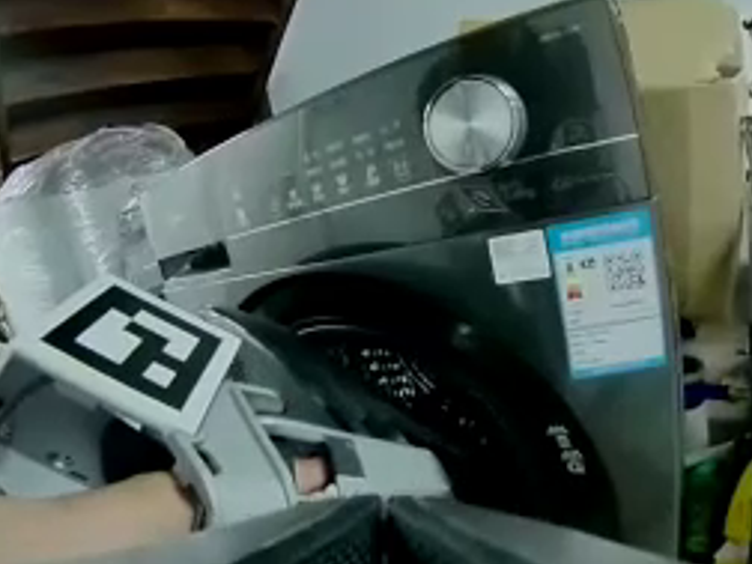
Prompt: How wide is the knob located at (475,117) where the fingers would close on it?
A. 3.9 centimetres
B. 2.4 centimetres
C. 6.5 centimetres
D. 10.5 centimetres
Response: C.

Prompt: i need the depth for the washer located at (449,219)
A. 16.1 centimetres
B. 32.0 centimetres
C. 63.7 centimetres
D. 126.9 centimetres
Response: B.

